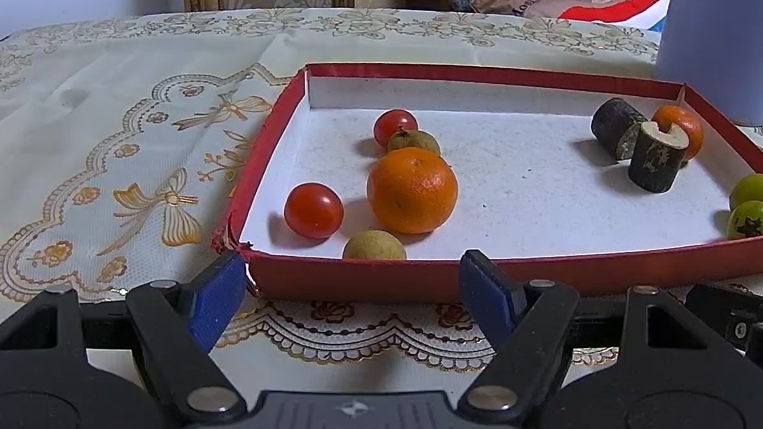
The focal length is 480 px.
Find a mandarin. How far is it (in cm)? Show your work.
Pixel: (412, 188)
Edges: (366, 190), (457, 190)
Size in pixels = 457 - 366 = 91 px
Real size ≈ 4.4 cm
Depth = focal length · real size / size in pixels = 480 · 4.4 / 91 = 23.2 cm
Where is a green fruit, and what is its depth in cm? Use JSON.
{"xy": [751, 219], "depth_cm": 18.8}
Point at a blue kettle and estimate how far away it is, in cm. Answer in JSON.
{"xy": [730, 35], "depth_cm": 33.2}
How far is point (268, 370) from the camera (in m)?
0.165
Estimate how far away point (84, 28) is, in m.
0.609
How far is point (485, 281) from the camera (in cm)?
11.3
